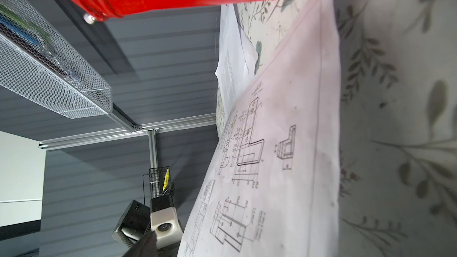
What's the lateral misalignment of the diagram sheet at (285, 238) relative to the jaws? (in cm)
2.9 to the right
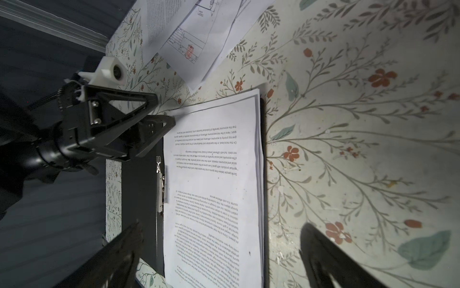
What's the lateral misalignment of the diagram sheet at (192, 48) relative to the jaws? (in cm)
4.8 to the left
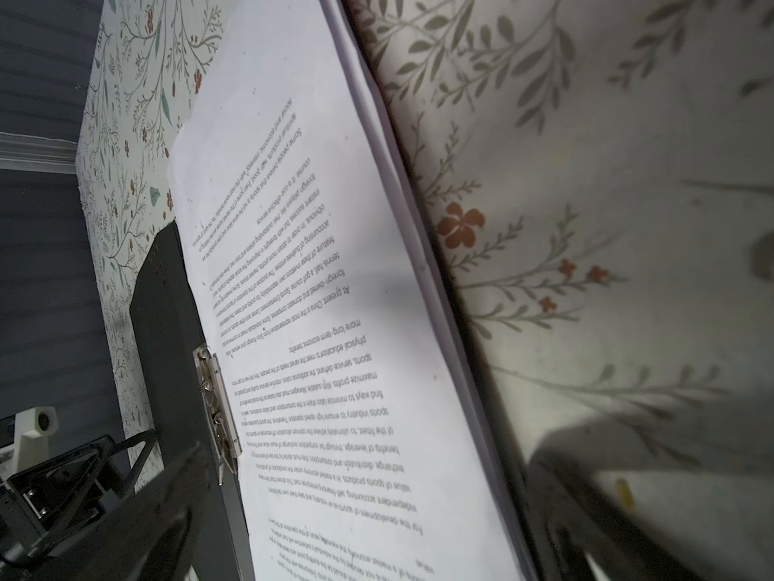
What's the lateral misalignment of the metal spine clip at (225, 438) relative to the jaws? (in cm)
10.4 to the left
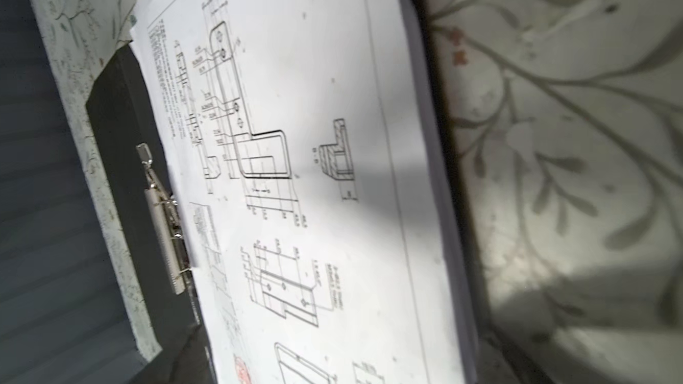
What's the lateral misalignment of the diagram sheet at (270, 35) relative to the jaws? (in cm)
2.5 to the left
